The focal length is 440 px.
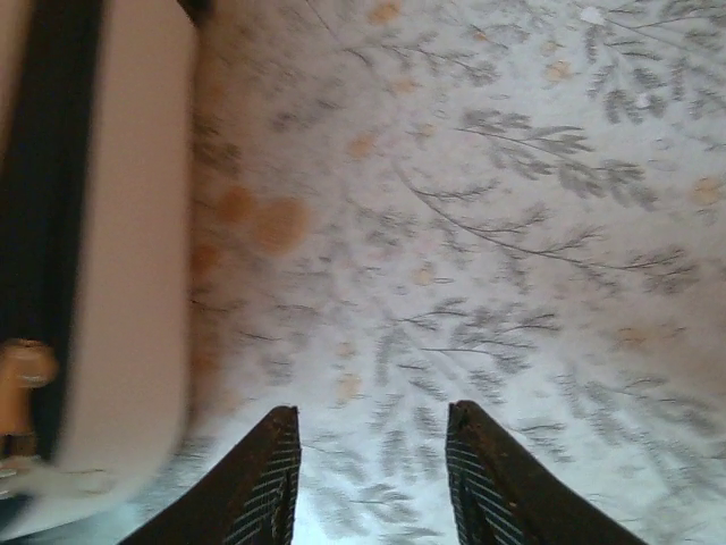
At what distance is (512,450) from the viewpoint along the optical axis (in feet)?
0.227

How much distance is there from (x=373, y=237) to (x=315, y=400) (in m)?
0.091

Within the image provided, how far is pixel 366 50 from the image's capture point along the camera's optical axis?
29.0 cm

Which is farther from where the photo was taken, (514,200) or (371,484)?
(514,200)

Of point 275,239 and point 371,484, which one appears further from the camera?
point 275,239

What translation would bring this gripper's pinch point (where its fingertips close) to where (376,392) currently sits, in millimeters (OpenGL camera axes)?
(3, -24, -119)

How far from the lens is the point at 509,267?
213mm

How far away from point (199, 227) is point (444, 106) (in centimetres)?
17.1

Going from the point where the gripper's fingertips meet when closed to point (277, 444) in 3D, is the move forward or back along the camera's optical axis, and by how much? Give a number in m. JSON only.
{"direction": "back", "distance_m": 0.021}

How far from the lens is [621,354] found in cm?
18.5

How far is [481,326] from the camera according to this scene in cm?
20.8

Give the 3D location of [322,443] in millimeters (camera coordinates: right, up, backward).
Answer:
(-20, -81, -215)

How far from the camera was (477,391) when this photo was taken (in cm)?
20.0

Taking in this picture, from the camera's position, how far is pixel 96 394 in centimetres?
16.6

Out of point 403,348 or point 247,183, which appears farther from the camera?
point 247,183

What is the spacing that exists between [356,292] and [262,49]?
0.211 m

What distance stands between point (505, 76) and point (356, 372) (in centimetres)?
18.4

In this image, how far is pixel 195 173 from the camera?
1.001 feet

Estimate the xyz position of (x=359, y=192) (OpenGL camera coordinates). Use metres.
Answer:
(-0.003, 0.049, -0.256)

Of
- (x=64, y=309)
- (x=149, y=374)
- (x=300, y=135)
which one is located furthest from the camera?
(x=300, y=135)

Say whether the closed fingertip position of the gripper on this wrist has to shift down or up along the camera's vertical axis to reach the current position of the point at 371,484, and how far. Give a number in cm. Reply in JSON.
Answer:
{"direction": "down", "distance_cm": 6.3}

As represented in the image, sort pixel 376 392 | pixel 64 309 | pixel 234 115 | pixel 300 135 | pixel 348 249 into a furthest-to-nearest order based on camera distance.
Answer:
1. pixel 234 115
2. pixel 300 135
3. pixel 348 249
4. pixel 376 392
5. pixel 64 309

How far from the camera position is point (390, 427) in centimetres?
20.7

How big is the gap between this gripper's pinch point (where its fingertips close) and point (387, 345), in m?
0.125

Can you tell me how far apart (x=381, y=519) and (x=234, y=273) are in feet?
0.515

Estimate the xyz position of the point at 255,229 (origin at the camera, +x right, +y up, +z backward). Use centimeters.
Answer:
(-6.7, 2.9, -27.2)

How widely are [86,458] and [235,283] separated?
12.2 centimetres
